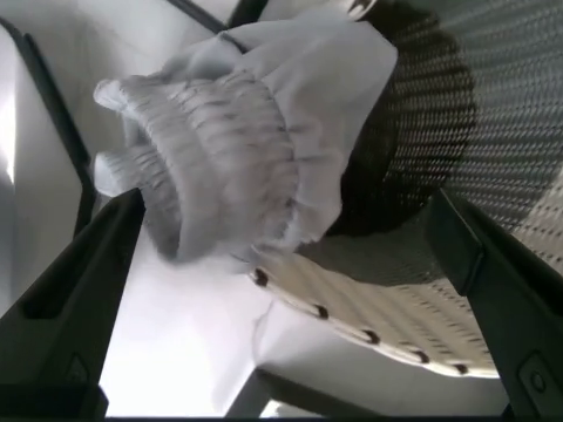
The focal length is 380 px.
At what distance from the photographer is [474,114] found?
605mm

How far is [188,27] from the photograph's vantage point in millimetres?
557

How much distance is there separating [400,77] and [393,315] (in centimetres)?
48.4

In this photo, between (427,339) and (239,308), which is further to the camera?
(239,308)

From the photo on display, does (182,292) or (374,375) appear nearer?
(182,292)

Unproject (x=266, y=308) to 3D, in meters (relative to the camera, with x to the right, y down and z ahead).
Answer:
(-0.030, 0.189, 0.733)

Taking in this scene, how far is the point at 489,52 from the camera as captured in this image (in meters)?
0.532

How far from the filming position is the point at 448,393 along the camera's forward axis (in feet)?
3.224

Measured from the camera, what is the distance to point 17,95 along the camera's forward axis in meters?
0.298

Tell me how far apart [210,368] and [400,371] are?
454mm

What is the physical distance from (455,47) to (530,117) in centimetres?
14.2

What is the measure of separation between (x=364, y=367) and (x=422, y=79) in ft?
2.013

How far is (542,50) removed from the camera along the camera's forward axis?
1.595 feet

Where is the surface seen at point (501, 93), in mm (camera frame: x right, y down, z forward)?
(316, -170, 564)

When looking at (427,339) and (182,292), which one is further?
(182,292)

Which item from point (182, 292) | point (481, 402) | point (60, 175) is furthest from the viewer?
point (481, 402)

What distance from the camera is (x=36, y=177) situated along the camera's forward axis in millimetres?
323

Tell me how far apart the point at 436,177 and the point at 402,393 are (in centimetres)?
58.4

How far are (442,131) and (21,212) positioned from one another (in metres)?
0.608

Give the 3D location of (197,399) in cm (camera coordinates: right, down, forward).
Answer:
(-16.6, 37.1, 73.6)

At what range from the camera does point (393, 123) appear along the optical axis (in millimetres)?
694

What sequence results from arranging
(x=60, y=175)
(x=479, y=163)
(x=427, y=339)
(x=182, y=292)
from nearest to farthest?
(x=427, y=339) → (x=60, y=175) → (x=479, y=163) → (x=182, y=292)

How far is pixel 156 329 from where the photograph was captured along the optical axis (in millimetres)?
669
